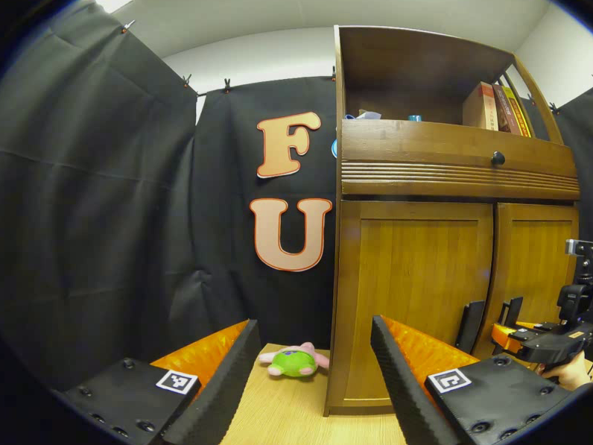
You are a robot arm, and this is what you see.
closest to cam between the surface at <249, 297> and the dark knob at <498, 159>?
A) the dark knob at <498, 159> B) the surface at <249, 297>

A

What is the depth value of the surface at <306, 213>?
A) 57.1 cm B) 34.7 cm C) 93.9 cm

C

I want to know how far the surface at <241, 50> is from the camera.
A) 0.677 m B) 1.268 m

B

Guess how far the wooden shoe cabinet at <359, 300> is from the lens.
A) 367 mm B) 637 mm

A

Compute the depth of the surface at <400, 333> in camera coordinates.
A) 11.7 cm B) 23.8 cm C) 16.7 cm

A

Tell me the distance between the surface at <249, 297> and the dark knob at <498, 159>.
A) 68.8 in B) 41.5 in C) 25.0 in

B

